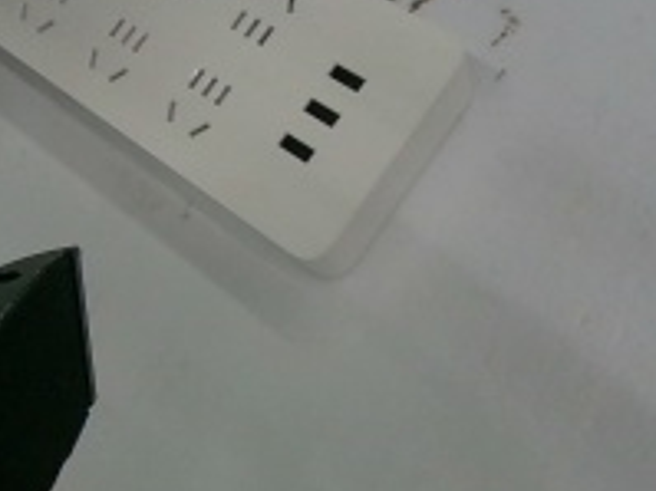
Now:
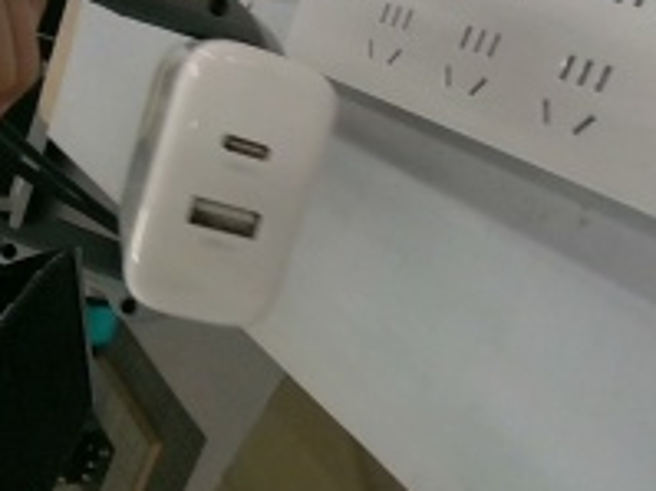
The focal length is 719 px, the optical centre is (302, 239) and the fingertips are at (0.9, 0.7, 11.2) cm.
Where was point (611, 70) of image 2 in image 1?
[229, 90]
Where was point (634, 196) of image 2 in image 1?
[227, 197]
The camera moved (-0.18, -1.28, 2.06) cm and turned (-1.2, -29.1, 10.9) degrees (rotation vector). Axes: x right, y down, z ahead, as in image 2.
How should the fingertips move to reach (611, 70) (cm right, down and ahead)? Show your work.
In image 1: (229, 90)
Lens distortion: small
Without the rotation = (229, 90) rotated by (1.2, 29.1, -10.9) degrees = (577, 43)
Disparity in x = 577 − 611 = -34 px
Pixels from centre = 577 − 302 = 275 px
Depth = (focal length × move right − pixels from centre × move ahead) / disparity = (719 × (-0.18) − 275 × 2.06) / (-34) = (-129.42 − 566.5) / (-34) = -695.92 / (-34) = 20.5 cm
Right of the camera = (x − centre x) × depth / focal length = (611 − 302) × 20.5 / 719 = 8.8 cm
Down from the camera = (y − centre y) × depth / focal length = (70 − 239) × 20.5 / 719 = -4.8 cm
From the fingertips = (right, down, depth) − fingertips = (8.8, -4.8, 20.5) − (0.9, 0.7, 11.2) = (7.9, -5.5, 9.3) cm
Between the fingers? no
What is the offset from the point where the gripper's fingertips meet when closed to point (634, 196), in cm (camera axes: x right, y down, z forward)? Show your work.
In image 1: (227, 197)
Lens distortion: small
Without the rotation = (227, 197) rotated by (1.2, 29.1, -10.9) degrees = (598, 157)
Disparity in y = 157 − 196 = -39 px
Pixels from centre = 157 − 239 = -82 px
Depth = (focal length × move down − pixels from centre × move ahead) / disparity = (719 × (-1.28) − (-82) × 2.06) / (-39) = (-920.32 − (-168.92)) / (-39) = -751.4 / (-39) = 19.3 cm
Right of the camera = (x − centre x) × depth / focal length = (634 − 302) × 19.3 / 719 = 8.9 cm
Down from the camera = (y − centre y) × depth / focal length = (196 − 239) × 19.3 / 719 = -1.2 cm
From the fingertips = (right, down, depth) − fingertips = (8.9, -1.2, 19.3) − (0.9, 0.7, 11.2) = (8.0, -1.9, 8.1) cm
Between the fingers? no
